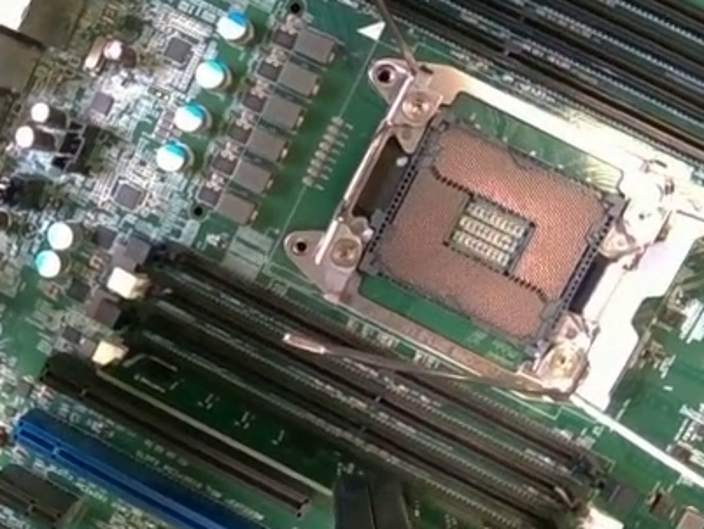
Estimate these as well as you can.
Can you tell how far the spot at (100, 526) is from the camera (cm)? Somewhere near 21.9 centimeters.
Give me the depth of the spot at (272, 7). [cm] Around 19.9 centimeters.
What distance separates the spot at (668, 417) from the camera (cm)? Somewhere near 21.0 centimeters.
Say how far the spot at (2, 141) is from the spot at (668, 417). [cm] 21.8 centimeters or so.
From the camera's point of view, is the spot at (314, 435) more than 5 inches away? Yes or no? yes
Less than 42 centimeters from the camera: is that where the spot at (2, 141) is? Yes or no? yes
